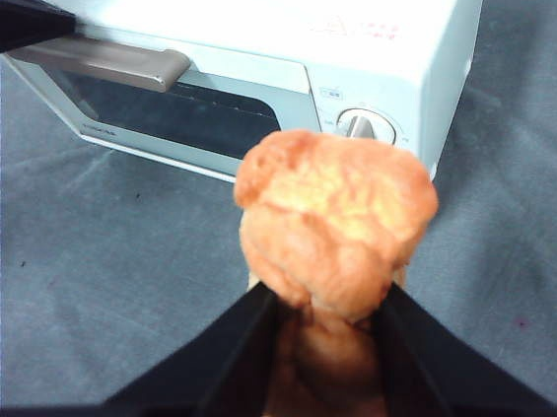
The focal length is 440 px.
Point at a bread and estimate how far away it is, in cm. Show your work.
Position in the image: (340, 209)
Endpoints: (285, 389), (350, 139)
Apparent size = √((350 - 285)² + (389 - 139)²) = 258 px
Actual size ≈ 6.1 cm
Distance from the camera = focal length · actual size / apparent size = 440 · 6.1 / 258 = 10.4 cm
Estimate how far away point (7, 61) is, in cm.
39.5
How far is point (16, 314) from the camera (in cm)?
40.6
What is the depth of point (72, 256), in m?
0.433
